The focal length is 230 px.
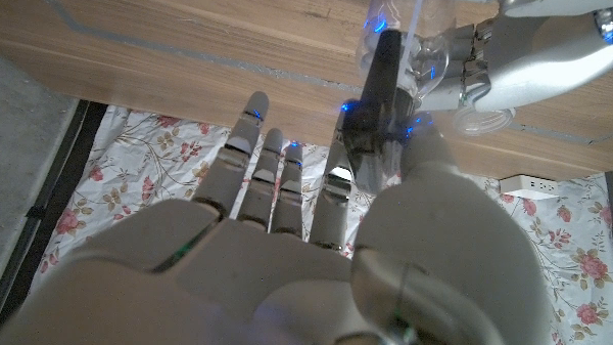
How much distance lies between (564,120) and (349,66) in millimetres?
441

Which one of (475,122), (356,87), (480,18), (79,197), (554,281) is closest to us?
(480,18)

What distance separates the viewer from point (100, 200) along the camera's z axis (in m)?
0.574

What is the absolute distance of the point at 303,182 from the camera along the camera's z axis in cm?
64.3

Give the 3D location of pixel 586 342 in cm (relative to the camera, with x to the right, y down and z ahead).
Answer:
(79.3, 44.3, 59.4)

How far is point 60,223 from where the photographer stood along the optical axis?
1.813 feet

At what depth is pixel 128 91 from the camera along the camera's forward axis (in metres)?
0.540

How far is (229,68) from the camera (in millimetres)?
423

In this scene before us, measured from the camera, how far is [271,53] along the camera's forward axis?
0.380 m

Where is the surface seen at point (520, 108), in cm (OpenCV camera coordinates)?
(40.2, -11.1, 41.3)

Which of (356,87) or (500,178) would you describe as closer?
(356,87)

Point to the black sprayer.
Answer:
[379,102]

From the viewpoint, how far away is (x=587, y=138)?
0.471 meters

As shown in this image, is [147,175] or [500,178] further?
[500,178]

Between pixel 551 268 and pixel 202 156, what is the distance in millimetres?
1081

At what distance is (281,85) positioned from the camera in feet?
1.467

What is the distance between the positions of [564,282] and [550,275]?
38 mm

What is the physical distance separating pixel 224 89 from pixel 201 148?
20.7cm
